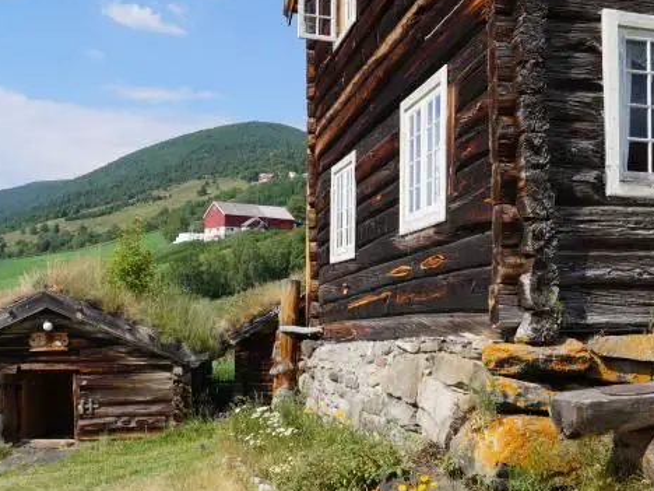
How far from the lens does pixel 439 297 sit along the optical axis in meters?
7.79

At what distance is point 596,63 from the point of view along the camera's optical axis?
6750 millimetres

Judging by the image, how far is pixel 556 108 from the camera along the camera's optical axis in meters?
6.62

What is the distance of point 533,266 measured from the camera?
249 inches

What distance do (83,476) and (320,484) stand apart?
7234 millimetres

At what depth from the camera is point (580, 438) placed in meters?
5.83

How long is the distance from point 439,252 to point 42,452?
12028mm

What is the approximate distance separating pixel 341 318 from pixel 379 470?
4.71m

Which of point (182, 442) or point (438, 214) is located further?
point (182, 442)

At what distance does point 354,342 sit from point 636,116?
201 inches

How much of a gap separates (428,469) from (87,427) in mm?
12554

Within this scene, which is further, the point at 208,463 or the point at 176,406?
the point at 176,406

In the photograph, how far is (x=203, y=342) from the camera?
18015 millimetres

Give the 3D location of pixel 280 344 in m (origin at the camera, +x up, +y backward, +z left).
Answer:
(-1.72, -13.81, 0.81)

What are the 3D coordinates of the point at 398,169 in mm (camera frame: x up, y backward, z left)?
(854, -9053, -817)

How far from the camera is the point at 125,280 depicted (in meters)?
37.7

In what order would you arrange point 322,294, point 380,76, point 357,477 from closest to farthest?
1. point 357,477
2. point 380,76
3. point 322,294

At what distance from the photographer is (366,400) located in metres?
9.51

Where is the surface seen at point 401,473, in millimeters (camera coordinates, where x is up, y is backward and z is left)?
(-1905, -6622, -625)

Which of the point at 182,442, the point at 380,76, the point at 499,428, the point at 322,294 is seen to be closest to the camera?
the point at 499,428

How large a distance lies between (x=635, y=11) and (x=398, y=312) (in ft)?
13.0

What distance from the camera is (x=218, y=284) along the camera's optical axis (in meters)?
56.6

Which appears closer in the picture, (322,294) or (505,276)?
(505,276)
